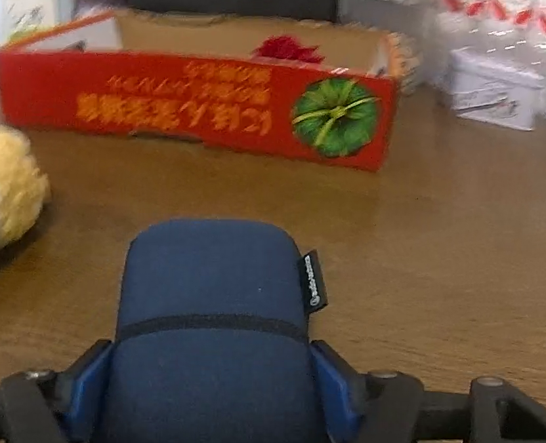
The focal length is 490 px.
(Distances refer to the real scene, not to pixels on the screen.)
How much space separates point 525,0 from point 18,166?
1.875 feet

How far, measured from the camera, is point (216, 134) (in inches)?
13.95

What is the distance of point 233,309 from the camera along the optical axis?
0.442 ft

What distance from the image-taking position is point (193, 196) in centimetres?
29.6

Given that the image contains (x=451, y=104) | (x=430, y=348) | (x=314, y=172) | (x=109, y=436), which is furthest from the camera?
(x=451, y=104)

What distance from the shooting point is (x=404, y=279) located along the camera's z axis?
0.242 m

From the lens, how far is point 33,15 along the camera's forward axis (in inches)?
22.18

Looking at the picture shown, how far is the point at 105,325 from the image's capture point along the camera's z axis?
0.642 feet

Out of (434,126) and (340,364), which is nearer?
(340,364)

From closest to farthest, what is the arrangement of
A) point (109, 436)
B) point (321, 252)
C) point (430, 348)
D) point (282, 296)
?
1. point (109, 436)
2. point (282, 296)
3. point (430, 348)
4. point (321, 252)

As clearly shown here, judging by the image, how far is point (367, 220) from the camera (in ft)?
0.948

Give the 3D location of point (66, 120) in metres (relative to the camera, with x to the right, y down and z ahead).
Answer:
(-0.168, -0.085, 0.371)

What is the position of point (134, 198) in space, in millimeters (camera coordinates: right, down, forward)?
(-83, -14, 288)

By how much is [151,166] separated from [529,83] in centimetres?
40.9

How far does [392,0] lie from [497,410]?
0.507 meters

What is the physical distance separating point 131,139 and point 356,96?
0.567 ft

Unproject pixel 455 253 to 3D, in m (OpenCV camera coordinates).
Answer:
(0.105, 0.018, 0.267)

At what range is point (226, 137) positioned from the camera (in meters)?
0.354

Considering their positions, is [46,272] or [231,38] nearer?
[46,272]

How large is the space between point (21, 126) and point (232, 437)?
37.5 cm

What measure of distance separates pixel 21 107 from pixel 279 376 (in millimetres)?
362

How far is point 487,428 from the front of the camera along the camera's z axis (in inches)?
2.86

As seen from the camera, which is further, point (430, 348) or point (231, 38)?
point (231, 38)
